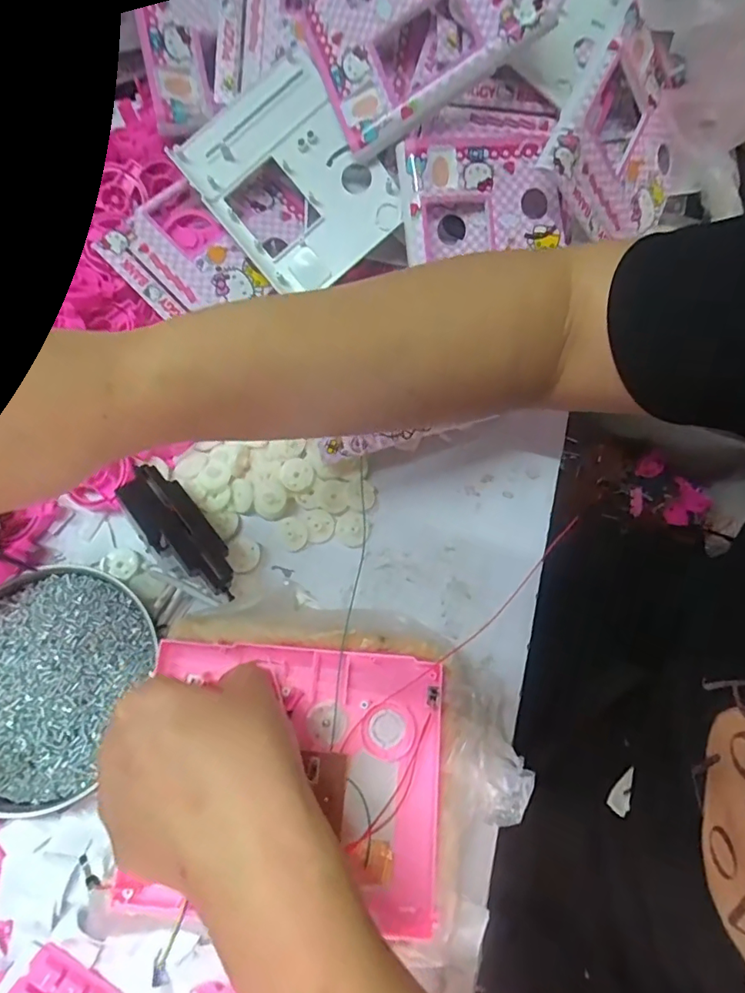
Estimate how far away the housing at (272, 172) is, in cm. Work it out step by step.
Edges: (233, 101), (361, 260)
Actual size ≈ 14.5 cm
Apparent size = √((361 - 233)² + (260 - 101)²) = 204 px
Focal length ≈ 530 px
Depth = focal length · actual size / apparent size = 530 · 14.5 / 204 = 37.7 cm
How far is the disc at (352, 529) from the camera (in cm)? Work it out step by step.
Edges: (351, 510), (352, 548)
Actual size ≈ 2.6 cm
Apparent size = √((352 - 351)² + (548 - 510)²) = 38 px
Depth = focal length · actual size / apparent size = 530 · 2.6 / 38 = 36.3 cm
